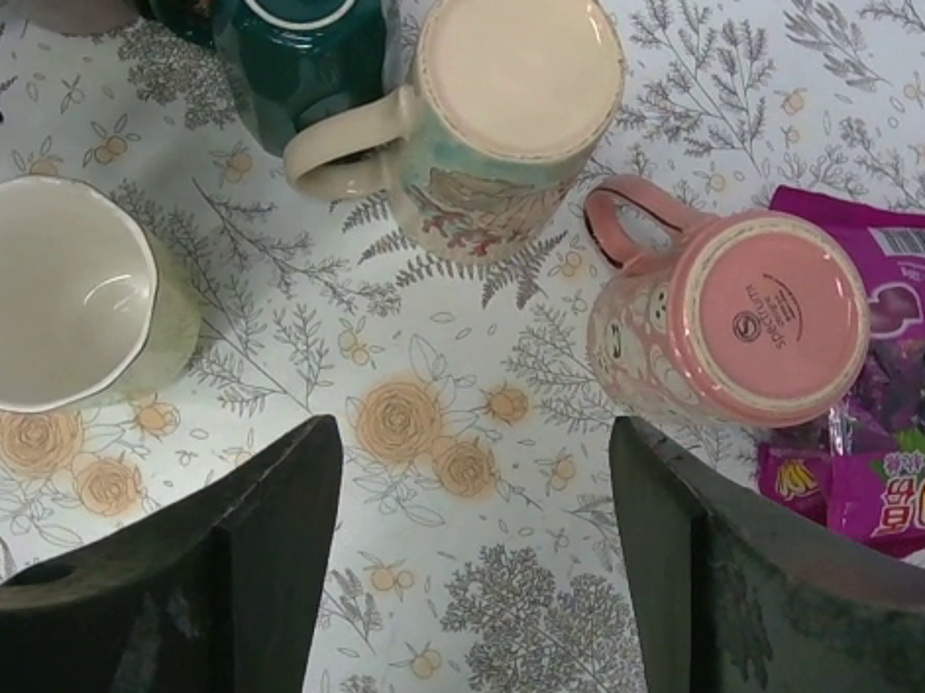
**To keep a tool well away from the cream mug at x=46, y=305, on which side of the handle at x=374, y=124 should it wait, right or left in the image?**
right

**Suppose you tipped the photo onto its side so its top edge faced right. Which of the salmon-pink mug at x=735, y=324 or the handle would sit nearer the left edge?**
the salmon-pink mug

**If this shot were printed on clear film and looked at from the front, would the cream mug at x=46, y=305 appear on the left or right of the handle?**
left

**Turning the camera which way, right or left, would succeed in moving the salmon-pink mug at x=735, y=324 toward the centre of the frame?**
right

